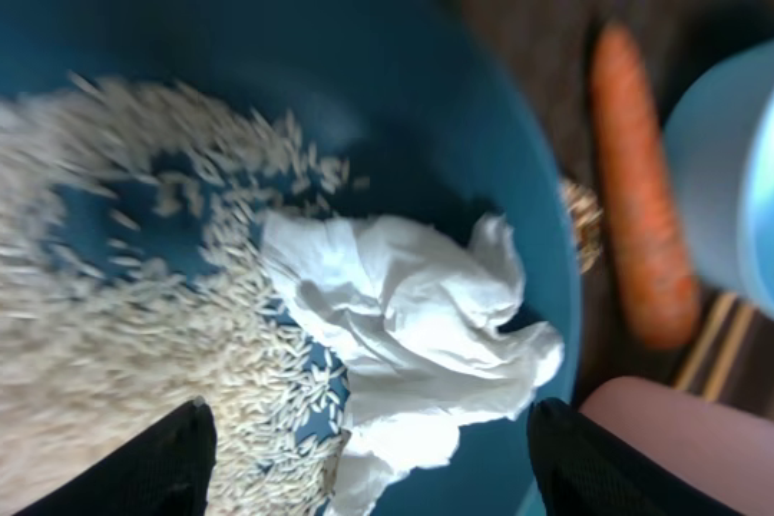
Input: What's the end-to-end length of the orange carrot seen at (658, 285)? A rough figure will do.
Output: Around 13 cm.
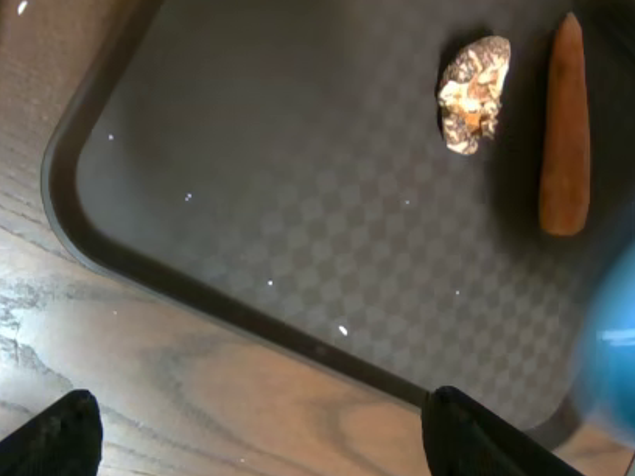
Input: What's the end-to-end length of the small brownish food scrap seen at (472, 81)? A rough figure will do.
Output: Around 6 cm.
